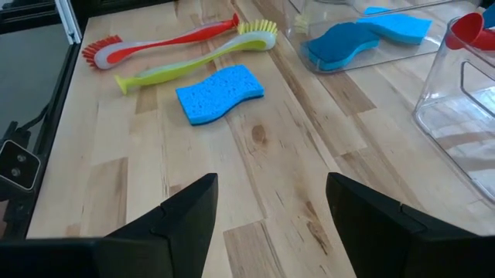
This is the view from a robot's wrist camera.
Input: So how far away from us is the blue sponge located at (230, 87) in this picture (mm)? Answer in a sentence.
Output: Its depth is about 334 mm.
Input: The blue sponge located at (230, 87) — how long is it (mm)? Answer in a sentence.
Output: My estimate is 104 mm.
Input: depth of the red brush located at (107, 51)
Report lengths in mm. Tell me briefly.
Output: About 389 mm.
